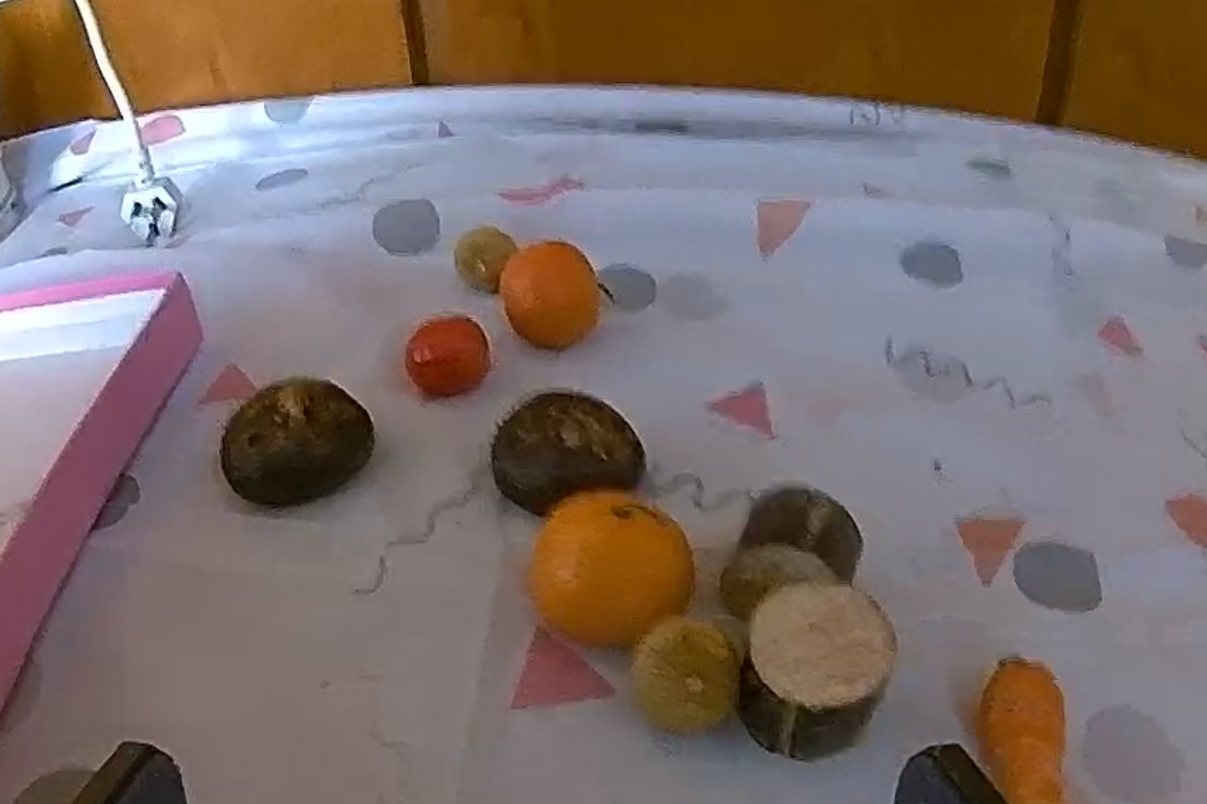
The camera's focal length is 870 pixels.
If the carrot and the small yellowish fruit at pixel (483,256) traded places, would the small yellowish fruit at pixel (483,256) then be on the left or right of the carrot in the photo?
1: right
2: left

1

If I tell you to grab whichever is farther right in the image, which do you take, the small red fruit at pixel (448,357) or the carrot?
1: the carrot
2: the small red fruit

1

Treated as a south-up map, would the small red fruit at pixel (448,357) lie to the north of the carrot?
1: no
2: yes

1

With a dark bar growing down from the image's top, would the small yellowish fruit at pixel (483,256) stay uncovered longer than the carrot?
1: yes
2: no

2

